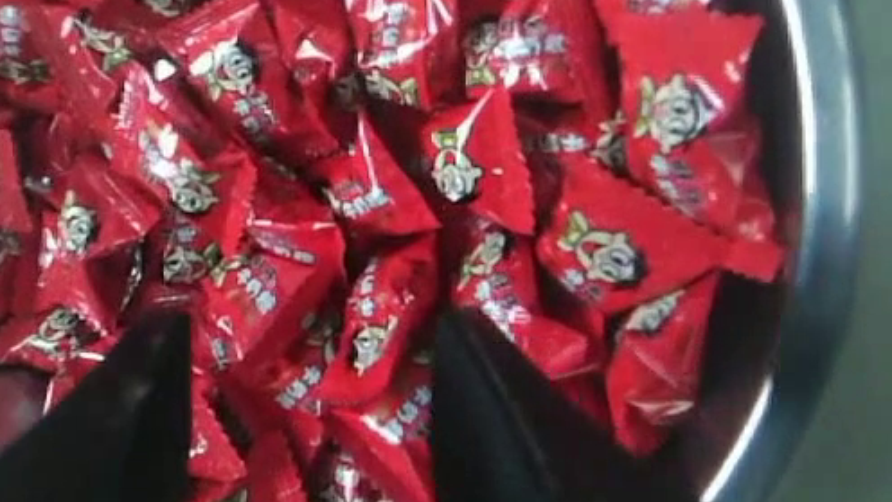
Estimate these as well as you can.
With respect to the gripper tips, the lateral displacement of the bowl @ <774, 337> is 7.0 cm to the right.
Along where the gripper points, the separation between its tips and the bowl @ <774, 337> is 1.5 cm.
